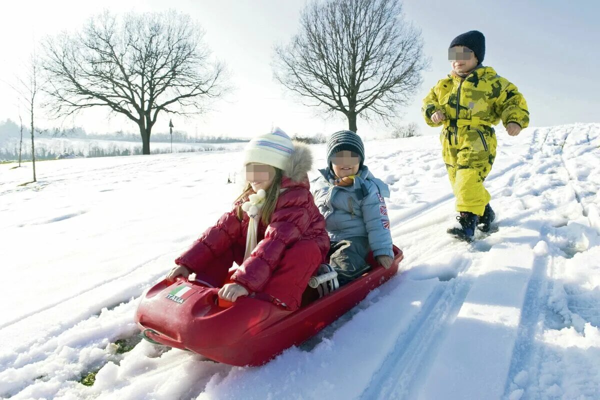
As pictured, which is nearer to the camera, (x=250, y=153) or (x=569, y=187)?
(x=250, y=153)

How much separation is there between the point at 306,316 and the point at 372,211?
95 cm

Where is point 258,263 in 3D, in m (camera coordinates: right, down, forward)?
(-0.18, 0.28, 1.72)

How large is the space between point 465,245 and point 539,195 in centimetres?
186

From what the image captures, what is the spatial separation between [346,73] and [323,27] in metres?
2.43

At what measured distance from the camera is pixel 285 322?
5.35 ft

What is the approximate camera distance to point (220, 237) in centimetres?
218

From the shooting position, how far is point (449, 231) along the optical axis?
9.79 feet

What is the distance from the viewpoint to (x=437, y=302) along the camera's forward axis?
2031mm

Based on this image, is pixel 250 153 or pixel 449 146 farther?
pixel 449 146

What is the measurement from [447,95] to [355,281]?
1948mm

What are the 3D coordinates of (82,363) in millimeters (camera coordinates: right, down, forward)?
(-977, 734, 1729)

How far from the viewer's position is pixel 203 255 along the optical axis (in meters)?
2.11

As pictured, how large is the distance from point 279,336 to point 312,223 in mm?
639

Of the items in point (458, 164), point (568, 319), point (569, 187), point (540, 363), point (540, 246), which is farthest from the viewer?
point (569, 187)

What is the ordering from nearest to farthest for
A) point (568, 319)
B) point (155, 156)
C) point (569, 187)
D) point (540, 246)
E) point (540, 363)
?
point (540, 363) < point (568, 319) < point (540, 246) < point (569, 187) < point (155, 156)

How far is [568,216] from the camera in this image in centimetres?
330

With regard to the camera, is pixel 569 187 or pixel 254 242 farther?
pixel 569 187

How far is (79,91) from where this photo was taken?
19141mm

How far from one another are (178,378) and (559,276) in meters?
2.07

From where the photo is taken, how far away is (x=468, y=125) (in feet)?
10.0

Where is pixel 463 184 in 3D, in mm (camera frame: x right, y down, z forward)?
(1259, -118, 2973)

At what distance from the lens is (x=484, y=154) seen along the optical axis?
117 inches
